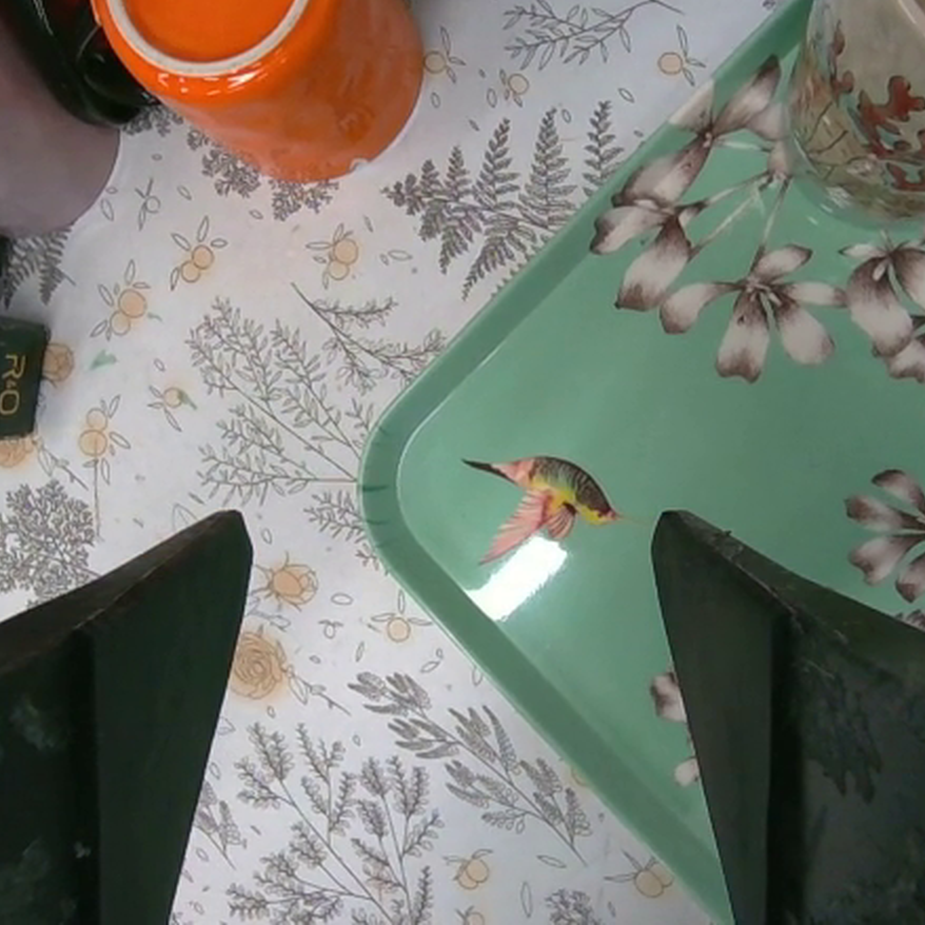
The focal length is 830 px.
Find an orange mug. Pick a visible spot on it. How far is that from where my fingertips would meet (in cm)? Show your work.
Where the fingertips would meet: at (445, 536), depth ≈ 14.9 cm
Orange mug: at (266, 24), depth ≈ 24.0 cm
Forward = object depth - fingertip depth = 24.0 - 14.9 = 9.1 cm
Right of the fingertips ≈ -5.3 cm
Down from the fingertips ≈ -13.8 cm
Straight-line distance = √(forward² + right² + down²) = √(9.1² + (-5.3)² + (-13.8)²) = 17.4 cm
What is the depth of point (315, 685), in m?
0.332
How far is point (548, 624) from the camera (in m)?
0.309
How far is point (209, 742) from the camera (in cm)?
12.6
